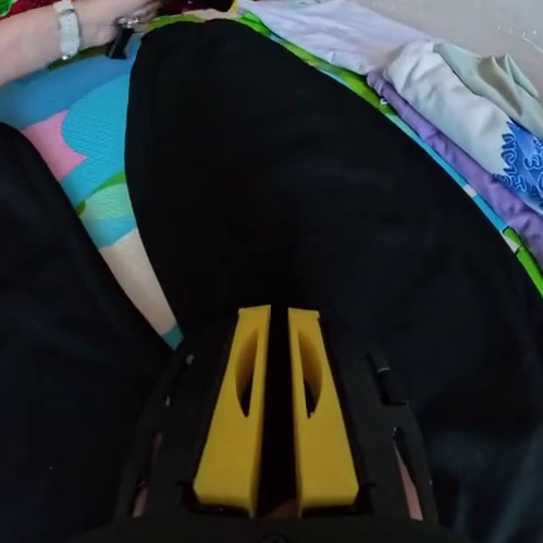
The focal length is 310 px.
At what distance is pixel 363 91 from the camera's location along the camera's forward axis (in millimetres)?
476

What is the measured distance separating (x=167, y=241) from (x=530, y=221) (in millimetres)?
432

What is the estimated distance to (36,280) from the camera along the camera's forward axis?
236 mm

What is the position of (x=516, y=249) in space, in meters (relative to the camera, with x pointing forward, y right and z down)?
(0.342, 0.334, -0.041)

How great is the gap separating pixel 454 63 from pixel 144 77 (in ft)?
1.507

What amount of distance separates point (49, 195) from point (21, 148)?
0.118 meters

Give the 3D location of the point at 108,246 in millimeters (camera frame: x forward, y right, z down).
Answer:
(272, -156, -28)

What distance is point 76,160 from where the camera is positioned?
1.086 ft

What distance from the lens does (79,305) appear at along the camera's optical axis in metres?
0.227

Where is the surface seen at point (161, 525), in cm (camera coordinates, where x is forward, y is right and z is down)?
(4.2, -2.1, 4.6)

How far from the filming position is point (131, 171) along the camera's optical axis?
30.9cm

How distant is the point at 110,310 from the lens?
0.743 ft

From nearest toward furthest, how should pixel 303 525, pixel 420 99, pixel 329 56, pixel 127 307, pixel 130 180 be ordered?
pixel 303 525
pixel 127 307
pixel 130 180
pixel 420 99
pixel 329 56

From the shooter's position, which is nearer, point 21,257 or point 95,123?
point 21,257

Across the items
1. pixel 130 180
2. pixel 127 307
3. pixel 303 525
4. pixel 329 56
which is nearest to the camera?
pixel 303 525

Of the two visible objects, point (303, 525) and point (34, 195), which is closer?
point (303, 525)

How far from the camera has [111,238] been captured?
0.908 feet

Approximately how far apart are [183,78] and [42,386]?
1.342ft

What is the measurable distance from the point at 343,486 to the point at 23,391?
260mm

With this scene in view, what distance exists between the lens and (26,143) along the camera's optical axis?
1.037 ft

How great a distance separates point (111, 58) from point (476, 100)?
62.2cm

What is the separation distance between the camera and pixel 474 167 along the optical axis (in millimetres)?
361

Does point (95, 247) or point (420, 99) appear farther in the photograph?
point (420, 99)
